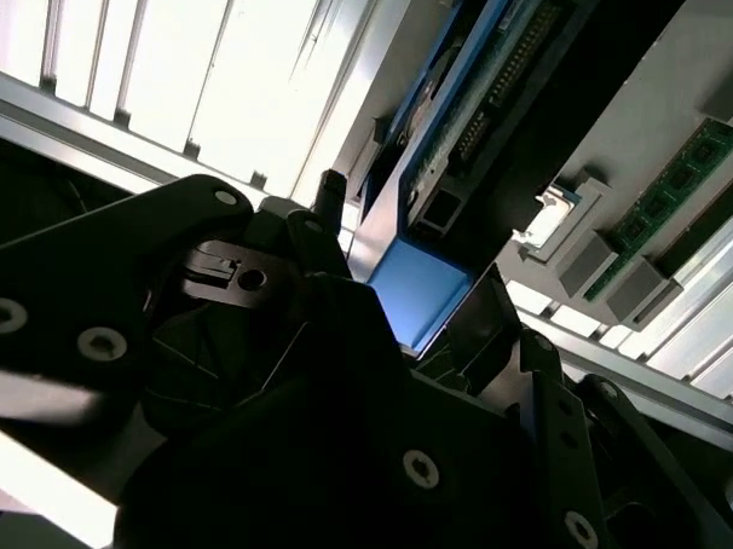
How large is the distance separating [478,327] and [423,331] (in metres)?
0.02

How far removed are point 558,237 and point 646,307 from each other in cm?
6.7

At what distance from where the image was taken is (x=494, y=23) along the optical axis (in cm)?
12.1

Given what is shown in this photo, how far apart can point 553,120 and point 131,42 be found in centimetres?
22.6

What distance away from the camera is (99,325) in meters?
0.07

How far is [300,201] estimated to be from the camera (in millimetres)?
278

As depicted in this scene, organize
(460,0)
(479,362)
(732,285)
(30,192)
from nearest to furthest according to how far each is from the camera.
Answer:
1. (479,362)
2. (460,0)
3. (732,285)
4. (30,192)

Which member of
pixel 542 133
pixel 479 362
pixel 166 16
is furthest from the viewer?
pixel 166 16

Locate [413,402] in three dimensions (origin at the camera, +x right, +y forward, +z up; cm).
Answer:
(0.7, 7.6, -2.0)

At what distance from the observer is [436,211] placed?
110mm

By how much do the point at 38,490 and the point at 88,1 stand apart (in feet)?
0.82

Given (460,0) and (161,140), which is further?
(161,140)

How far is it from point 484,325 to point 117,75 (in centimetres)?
23.1

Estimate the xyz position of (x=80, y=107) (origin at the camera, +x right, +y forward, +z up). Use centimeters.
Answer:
(-15.5, 25.5, 9.1)

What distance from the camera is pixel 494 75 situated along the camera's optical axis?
3.93 inches

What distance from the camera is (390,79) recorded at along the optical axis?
23.7 cm

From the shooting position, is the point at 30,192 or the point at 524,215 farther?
the point at 30,192

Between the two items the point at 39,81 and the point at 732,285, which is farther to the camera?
the point at 732,285

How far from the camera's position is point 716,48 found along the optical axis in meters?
0.22

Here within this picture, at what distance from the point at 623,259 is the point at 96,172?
0.979ft

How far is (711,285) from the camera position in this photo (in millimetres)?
295

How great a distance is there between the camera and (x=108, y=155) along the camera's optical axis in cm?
26.8

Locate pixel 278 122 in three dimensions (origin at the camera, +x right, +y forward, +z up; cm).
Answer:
(-4.7, 25.5, 8.1)
